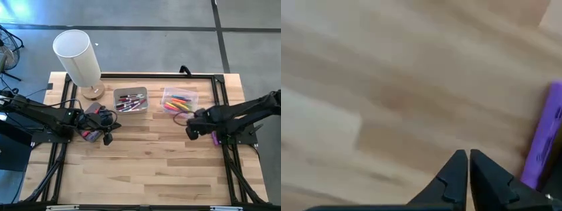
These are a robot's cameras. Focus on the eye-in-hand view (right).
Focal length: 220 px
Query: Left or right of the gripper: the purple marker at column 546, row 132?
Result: right
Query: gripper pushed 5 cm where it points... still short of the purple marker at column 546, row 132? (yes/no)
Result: Yes
